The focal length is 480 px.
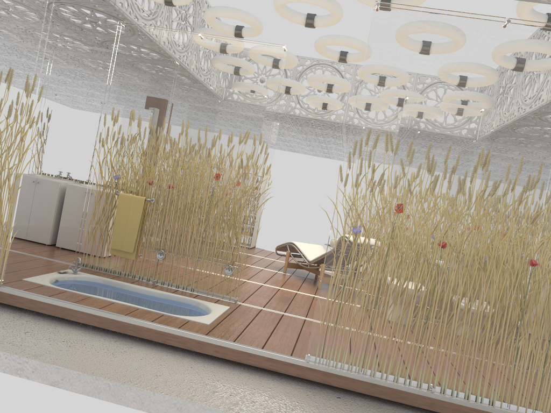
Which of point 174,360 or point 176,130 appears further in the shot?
point 176,130

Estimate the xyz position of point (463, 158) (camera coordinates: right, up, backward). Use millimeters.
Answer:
(1279, 328, -3254)

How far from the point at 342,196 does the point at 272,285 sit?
2.94 metres

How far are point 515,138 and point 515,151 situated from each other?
87 millimetres

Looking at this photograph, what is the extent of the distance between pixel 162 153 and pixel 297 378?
263cm

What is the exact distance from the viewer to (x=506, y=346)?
3.20m

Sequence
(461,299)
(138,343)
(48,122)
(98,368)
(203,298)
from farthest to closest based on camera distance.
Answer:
(48,122) > (203,298) > (138,343) > (461,299) > (98,368)

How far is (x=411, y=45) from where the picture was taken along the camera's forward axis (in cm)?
331

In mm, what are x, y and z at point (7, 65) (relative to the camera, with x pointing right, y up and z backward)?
(-2123, 1114, -3776)

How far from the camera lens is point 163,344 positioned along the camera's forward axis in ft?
12.1

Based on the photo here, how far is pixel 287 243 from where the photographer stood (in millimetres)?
7366

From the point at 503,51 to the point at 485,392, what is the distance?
231 centimetres

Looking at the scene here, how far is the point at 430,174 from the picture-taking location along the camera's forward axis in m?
3.29

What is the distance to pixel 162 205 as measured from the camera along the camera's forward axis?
4.88 meters

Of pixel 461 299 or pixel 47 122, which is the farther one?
pixel 47 122

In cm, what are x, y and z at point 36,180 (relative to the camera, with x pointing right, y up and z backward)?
(-293, 31, -585)

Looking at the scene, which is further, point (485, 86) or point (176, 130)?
point (176, 130)

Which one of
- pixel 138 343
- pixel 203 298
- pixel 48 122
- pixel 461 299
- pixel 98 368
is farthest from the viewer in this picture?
pixel 48 122

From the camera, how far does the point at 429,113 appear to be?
10.8 feet

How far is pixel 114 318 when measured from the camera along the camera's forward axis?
144 inches

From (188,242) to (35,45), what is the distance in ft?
7.21

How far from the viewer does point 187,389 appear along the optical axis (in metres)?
2.99

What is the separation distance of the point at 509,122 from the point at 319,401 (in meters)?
2.27
